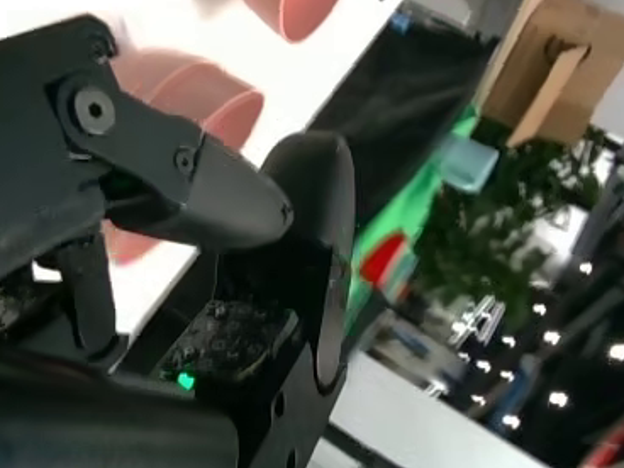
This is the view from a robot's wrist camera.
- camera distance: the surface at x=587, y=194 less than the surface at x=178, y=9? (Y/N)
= N
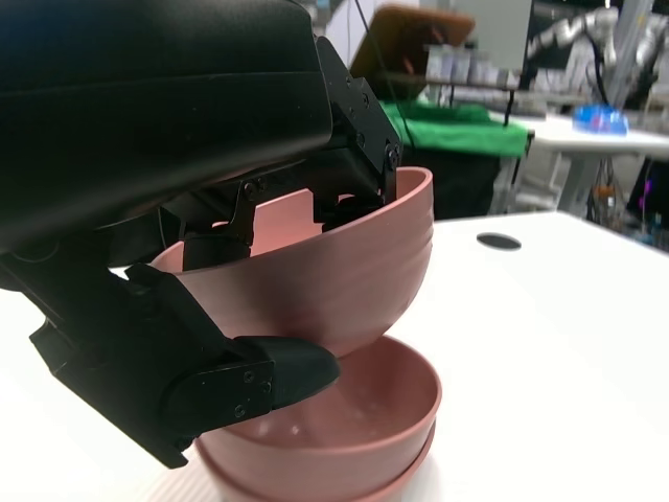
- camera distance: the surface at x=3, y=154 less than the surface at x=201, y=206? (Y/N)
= Y
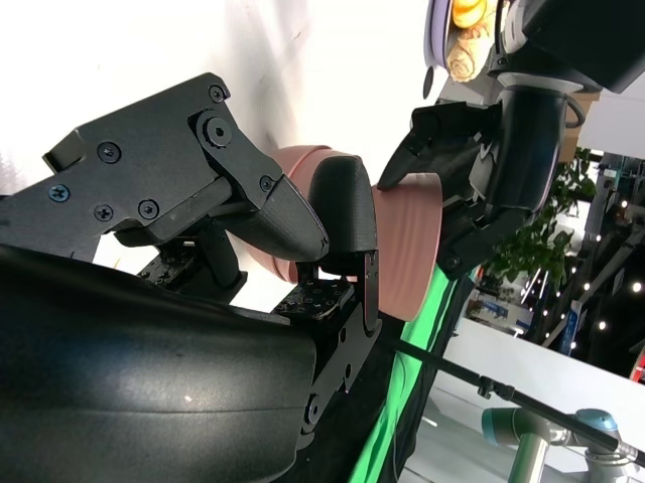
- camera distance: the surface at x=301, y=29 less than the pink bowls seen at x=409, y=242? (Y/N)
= N
